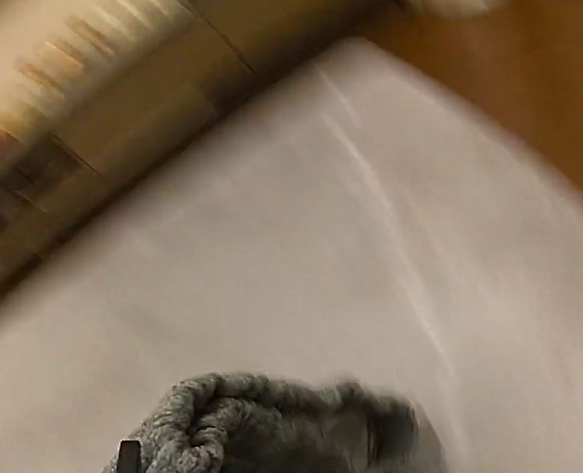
(1) I need the actual distance from pixel (3, 172) to pixel (331, 132), not the on-screen one. Roughly is fine.
Solution: 59 in
(2) What is the distance between the tabletop seen at (435, 334) and the blurred cabinet seen at (89, 125), measured point to point? Roughly is fine.
Solution: 57 in
(3) What's the depth of the blurred cabinet seen at (89, 125) in this frame? Roughly is fine.
Solution: 59 in
